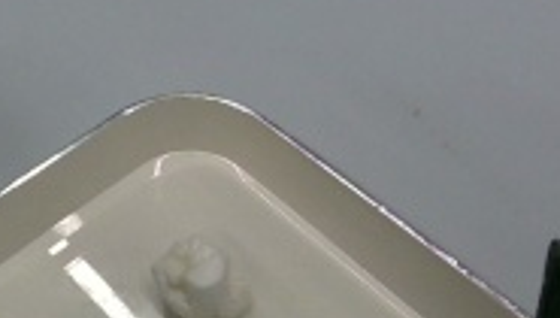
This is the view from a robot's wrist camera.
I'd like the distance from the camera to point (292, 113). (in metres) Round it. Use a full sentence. The distance from the camera to point (292, 113) comes out to 0.22 meters.
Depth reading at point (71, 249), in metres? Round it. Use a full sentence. Point (71, 249) lies at roughly 0.18 meters from the camera.
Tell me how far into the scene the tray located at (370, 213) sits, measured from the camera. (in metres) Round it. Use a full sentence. Along the camera's viewing axis, the tray located at (370, 213) is 0.17 meters out.
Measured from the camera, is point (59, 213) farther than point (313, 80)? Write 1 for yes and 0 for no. 0
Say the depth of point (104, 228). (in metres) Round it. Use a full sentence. The depth of point (104, 228) is 0.18 meters.
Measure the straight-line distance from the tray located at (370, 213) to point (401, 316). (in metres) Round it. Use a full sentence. Measured point to point, the tray located at (370, 213) and point (401, 316) are 0.03 meters apart.
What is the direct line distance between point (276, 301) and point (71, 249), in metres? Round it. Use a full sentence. The distance from point (276, 301) to point (71, 249) is 0.06 meters.
